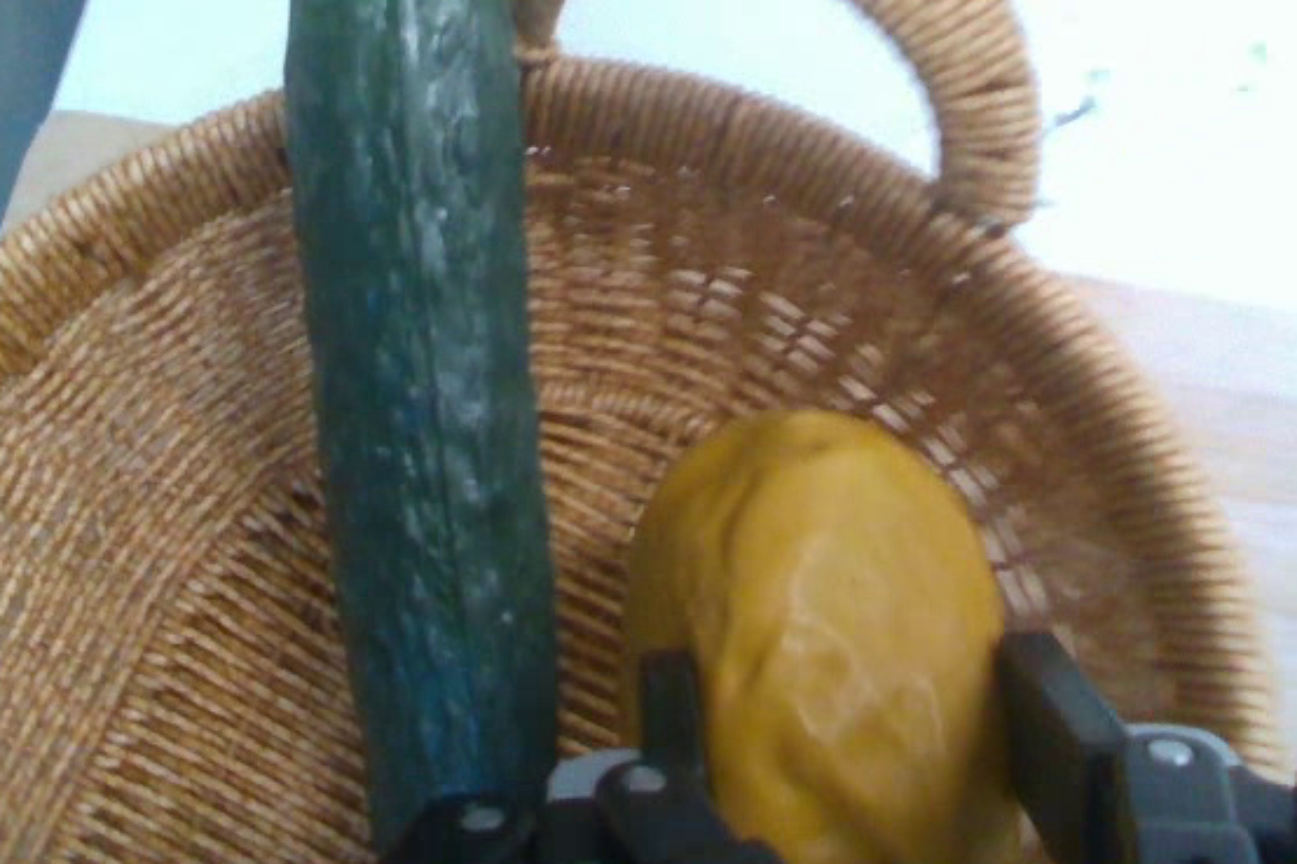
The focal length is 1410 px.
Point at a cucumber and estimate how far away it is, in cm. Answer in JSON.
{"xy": [401, 76], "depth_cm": 23.0}
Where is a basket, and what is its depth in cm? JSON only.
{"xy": [106, 825], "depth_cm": 30.6}
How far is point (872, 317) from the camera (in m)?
0.284
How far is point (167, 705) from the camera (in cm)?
31.3
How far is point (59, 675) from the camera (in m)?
0.309
